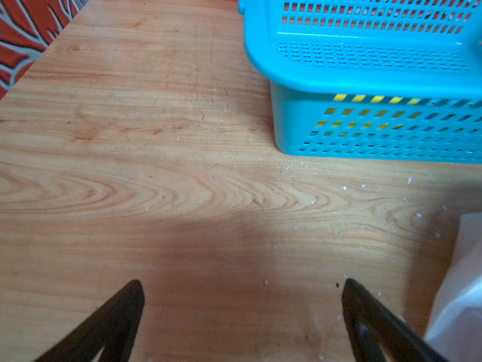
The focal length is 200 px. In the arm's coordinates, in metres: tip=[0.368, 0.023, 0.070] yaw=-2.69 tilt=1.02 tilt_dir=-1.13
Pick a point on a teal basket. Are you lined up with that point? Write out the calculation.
Teal basket: at (398, 79)
Spot straight below the gripper: (238, 297)
Error right in the picture ≈ 0.070 m
Error up in the picture ≈ 0.073 m
Picture right, in the arm's axes = (cos(yaw), sin(yaw)) = (cos(-2.69), sin(-2.69)) = (-0.900, -0.436)
Picture up, in the arm's axes = (-sin(yaw), cos(yaw)) = (0.436, -0.900)
Move = error right * picture right + error up * picture up = 0.070 * (-0.900, -0.436) + 0.073 * (0.436, -0.900) = (-0.031, -0.096) m
Goal = tip + move = (0.368, 0.023) + (-0.031, -0.096) = (0.337, -0.073) m
Length of the move = sqrt((-0.031)^2 + (-0.096)^2) = 0.101 m
Lined up (within 0.02 m)? 0.101 >= 0.02, so no
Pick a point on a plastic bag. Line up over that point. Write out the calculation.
Plastic bag: at (476, 326)
Spot straight below the gripper: (238, 297)
Error right in the picture ≈ 0.126 m
Error up in the picture ≈ -0.015 m
Picture right, in the arm's axes = (cos(yaw), sin(yaw)) = (cos(-2.69), sin(-2.69)) = (-0.900, -0.436)
Picture up, in the arm's axes = (-sin(yaw), cos(yaw)) = (0.436, -0.900)
Move = error right * picture right + error up * picture up = 0.126 * (-0.900, -0.436) + (-0.015) * (0.436, -0.900) = (-0.120, -0.041) m
Goal = tip + move = (0.368, 0.023) + (-0.120, -0.041) = (0.248, -0.018) m
Length of the move = sqrt((-0.120)^2 + (-0.041)^2) = 0.127 m
Lined up before the move (within 0.02 m)? 0.127 >= 0.02, so no
